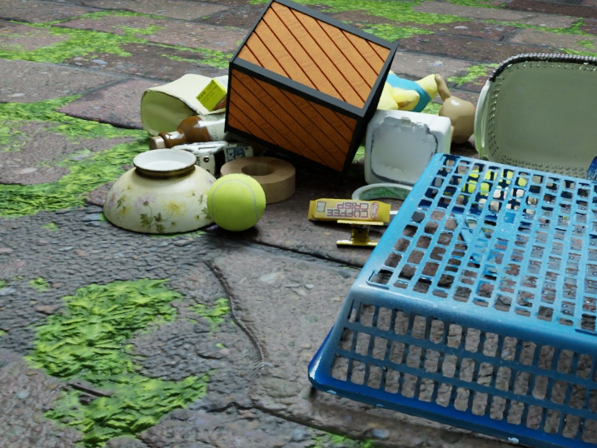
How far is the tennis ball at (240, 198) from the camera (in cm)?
86.1
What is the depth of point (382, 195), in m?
0.93
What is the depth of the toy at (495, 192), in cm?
95.3
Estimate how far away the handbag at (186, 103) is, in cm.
114.0
